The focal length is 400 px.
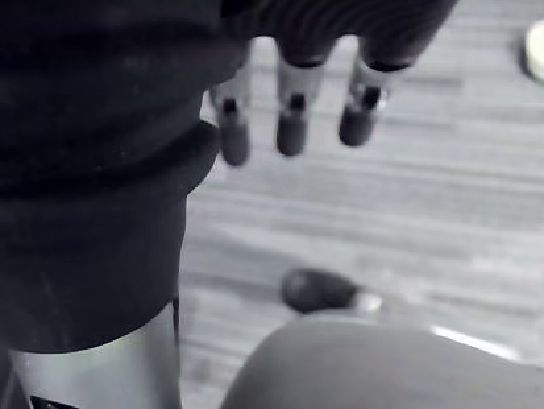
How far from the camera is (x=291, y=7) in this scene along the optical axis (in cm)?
8.1

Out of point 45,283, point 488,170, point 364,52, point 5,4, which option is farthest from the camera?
point 488,170

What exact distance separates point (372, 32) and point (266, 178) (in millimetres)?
506

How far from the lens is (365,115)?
164 mm

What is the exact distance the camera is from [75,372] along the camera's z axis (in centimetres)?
7.7

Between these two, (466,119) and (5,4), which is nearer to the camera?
(5,4)

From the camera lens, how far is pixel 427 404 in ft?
0.302

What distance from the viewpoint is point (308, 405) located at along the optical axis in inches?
4.27

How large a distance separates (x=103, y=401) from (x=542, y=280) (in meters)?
0.581

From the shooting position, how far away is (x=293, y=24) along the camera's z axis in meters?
0.087

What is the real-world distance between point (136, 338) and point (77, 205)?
0.034m

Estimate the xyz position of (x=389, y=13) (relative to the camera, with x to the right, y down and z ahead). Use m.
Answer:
(0.026, -0.042, 0.086)

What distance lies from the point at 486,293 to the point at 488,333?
0.049 meters

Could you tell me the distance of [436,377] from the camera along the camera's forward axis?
0.098 metres

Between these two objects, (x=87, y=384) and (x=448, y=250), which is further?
(x=448, y=250)

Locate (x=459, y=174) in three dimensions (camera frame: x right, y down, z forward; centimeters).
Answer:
(25.7, -4.1, 54.6)

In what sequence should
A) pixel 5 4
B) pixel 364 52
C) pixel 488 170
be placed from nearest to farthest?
pixel 5 4, pixel 364 52, pixel 488 170

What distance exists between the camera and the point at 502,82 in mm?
545

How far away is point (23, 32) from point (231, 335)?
1.903 feet

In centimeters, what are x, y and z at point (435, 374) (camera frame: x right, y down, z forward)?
(4.0, 4.1, 9.9)

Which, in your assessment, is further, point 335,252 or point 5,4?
point 335,252

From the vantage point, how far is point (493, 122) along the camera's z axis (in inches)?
21.38

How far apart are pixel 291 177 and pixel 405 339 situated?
474mm
